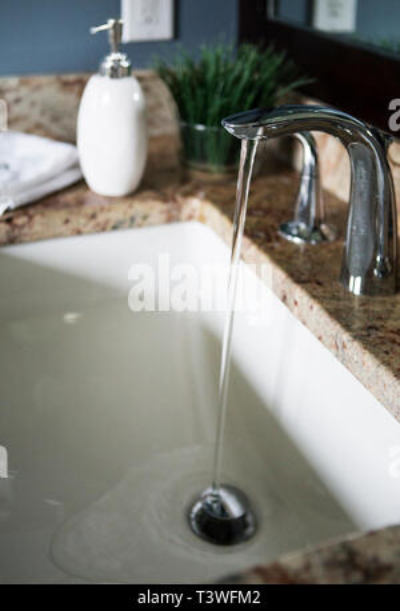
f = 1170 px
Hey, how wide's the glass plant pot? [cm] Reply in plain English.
My estimate is 6.8cm.
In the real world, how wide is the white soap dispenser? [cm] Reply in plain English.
I'd put it at 6.7cm.
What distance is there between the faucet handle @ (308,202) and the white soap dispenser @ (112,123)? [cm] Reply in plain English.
About 21.0cm apart.
